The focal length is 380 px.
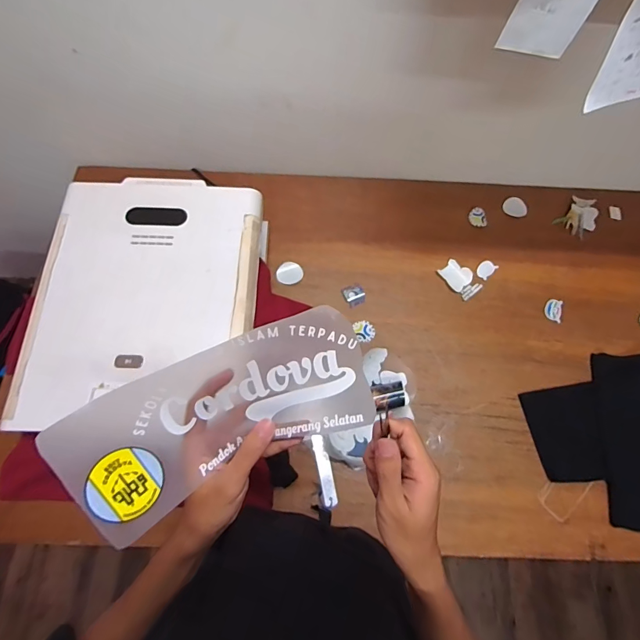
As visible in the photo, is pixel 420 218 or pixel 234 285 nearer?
pixel 234 285

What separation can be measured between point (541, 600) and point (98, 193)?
1.914 m

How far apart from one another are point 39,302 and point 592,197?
1350mm

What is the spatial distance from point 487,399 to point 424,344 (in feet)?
0.590

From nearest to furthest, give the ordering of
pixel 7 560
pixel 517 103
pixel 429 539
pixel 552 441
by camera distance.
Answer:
pixel 429 539
pixel 552 441
pixel 517 103
pixel 7 560

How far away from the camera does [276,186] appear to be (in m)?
1.049

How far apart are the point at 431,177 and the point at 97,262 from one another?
2.829ft

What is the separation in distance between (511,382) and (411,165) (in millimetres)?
625

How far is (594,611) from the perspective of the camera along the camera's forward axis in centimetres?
137.3

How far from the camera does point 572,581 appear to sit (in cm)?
140.4

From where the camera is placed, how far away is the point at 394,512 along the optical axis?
0.994 feet

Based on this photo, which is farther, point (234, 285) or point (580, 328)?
point (580, 328)

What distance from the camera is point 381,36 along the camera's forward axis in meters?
0.838

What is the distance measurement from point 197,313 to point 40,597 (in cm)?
135.9

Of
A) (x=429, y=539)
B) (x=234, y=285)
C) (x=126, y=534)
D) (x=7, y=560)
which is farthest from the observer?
(x=7, y=560)

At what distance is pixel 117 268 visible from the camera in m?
0.727

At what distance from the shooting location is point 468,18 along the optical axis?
0.794 m

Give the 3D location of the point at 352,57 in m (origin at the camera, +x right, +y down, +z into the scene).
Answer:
(0.075, -0.606, 0.873)

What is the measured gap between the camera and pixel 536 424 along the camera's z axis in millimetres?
821

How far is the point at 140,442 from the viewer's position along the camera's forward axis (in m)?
0.296

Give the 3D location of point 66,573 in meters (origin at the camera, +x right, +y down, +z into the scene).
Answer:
(-0.906, 0.906, 1.349)

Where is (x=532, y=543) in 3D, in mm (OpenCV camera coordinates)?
(416, 438, 738)

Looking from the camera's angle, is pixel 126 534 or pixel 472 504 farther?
pixel 472 504
